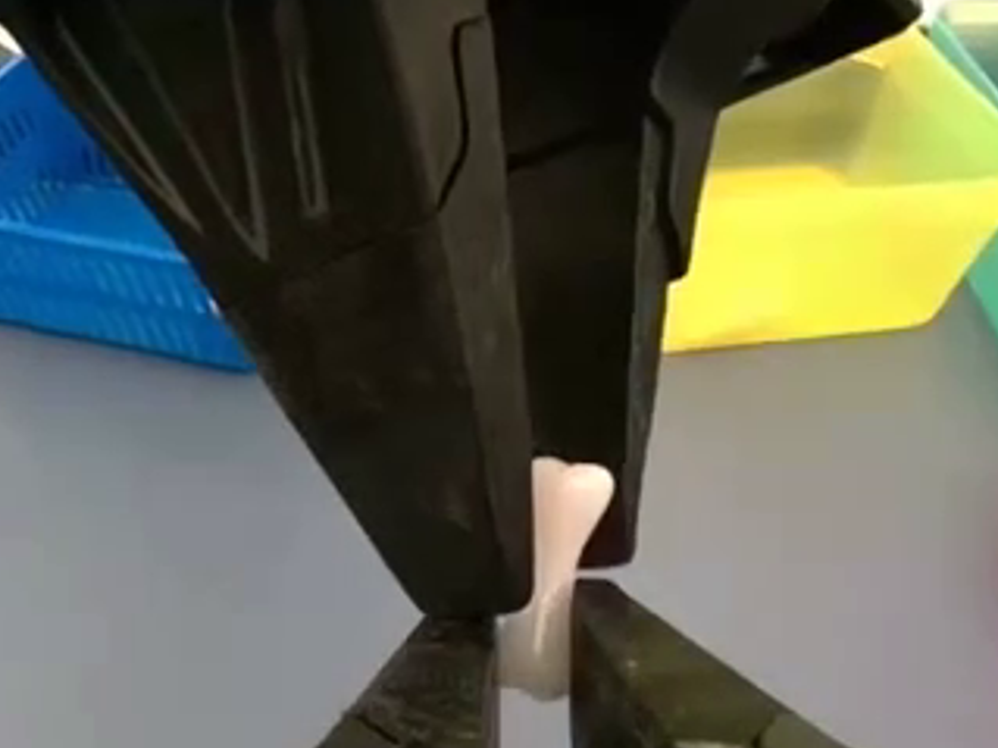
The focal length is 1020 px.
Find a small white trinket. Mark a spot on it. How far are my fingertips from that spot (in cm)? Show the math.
Where the fingertips would meet: at (526, 642), depth ≈ 10.9 cm
Small white trinket: at (549, 552), depth ≈ 10.7 cm
Forward = object depth − fingertip depth = 10.7 − 10.9 = -0.2 cm
Right of the fingertips ≈ 0.2 cm
Down from the fingertips ≈ -1.0 cm
Straight-line distance = √(forward² + right² + down²) = √((-0.2)² + 0.2² + (-1.0)²) = 1.0 cm
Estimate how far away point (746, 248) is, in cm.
32.7
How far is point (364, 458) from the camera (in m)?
0.100
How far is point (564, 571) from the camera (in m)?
0.107
